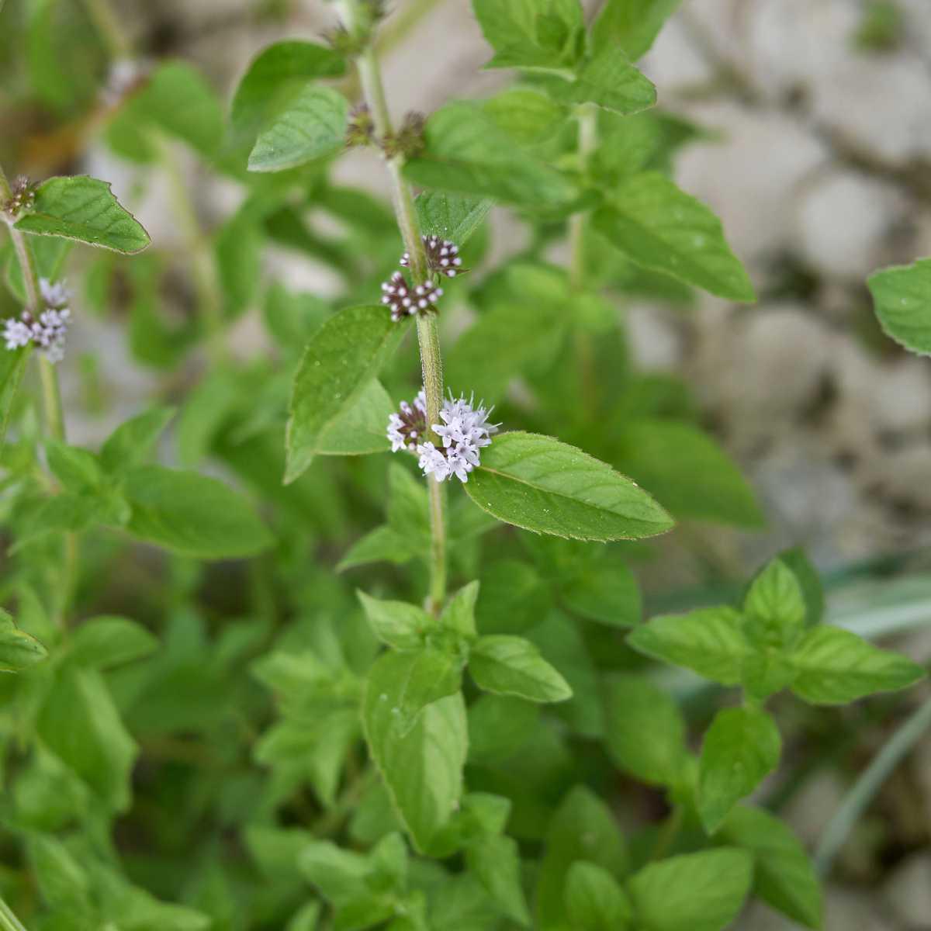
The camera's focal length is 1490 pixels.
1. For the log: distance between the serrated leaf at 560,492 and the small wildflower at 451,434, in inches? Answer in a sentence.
Measured point to point, the serrated leaf at 560,492 and the small wildflower at 451,434 are 0.8 in apart.
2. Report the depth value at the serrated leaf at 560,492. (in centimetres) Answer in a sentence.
The camera sees the serrated leaf at 560,492 at a depth of 25.8 cm.
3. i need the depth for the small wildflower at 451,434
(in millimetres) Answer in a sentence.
The camera is separated from the small wildflower at 451,434 by 258 mm.
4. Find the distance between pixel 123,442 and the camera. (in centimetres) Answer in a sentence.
Pixel 123,442 sits 30.6 cm from the camera.
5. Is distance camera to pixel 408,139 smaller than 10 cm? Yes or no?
No.
